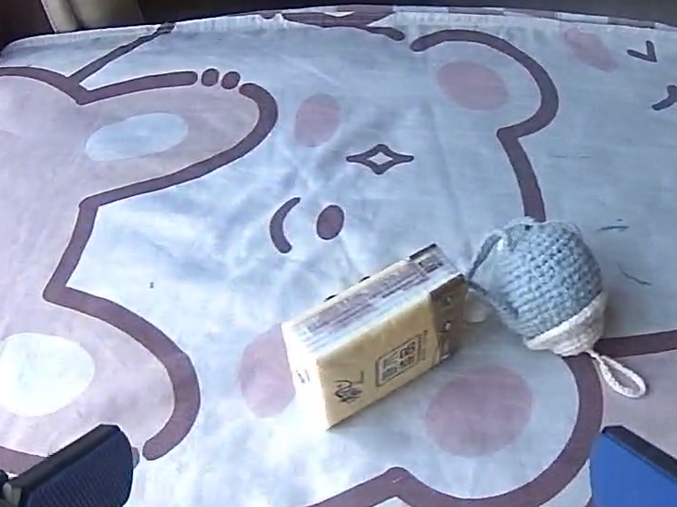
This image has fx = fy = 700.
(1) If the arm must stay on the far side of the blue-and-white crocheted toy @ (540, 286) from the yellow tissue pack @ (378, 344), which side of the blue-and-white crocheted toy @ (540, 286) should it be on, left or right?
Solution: right
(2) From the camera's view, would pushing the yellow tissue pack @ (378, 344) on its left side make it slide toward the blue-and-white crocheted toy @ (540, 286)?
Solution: yes
